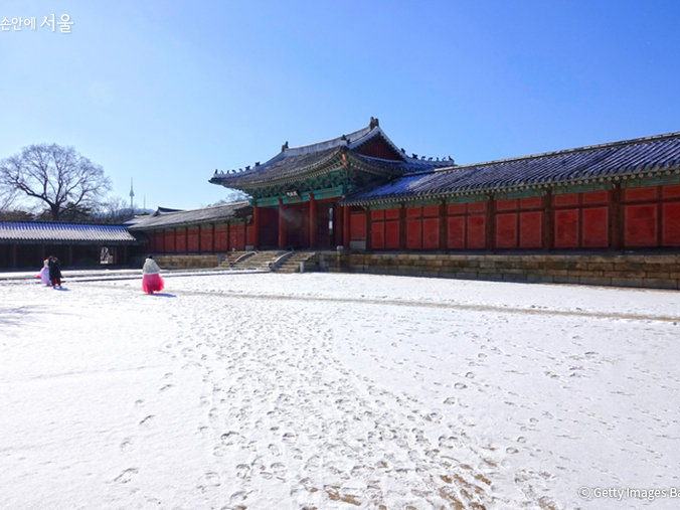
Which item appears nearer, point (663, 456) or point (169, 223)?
point (663, 456)

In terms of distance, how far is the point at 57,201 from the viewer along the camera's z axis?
162 ft

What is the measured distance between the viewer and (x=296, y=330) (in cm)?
672

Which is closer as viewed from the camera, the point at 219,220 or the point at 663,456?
the point at 663,456

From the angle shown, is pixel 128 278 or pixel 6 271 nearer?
pixel 128 278

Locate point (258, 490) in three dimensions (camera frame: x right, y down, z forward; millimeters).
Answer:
(-443, 1269, 2388)

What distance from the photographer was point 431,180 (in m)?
20.6

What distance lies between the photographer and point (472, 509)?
228 centimetres

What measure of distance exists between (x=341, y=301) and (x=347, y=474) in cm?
782

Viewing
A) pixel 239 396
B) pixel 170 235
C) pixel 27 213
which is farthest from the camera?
pixel 27 213

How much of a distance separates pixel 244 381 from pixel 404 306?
5.68 metres

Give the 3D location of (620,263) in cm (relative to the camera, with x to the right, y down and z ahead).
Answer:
(881, 25, 1430)

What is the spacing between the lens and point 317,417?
11.0 ft

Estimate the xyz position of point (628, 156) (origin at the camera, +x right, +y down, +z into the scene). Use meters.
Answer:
(9.33, -3.20, 14.74)

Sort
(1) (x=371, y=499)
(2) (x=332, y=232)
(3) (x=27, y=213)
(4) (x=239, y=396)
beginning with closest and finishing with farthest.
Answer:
1. (1) (x=371, y=499)
2. (4) (x=239, y=396)
3. (2) (x=332, y=232)
4. (3) (x=27, y=213)

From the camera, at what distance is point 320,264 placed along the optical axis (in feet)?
74.1

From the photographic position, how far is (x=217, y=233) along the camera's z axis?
31.3 metres

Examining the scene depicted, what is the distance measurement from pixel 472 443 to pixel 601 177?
45.1ft

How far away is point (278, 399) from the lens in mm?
3724

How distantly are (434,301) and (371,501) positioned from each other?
7.96m

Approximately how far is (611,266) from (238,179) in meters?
21.4

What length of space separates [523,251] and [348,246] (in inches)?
349

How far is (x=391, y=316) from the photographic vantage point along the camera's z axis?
8022mm
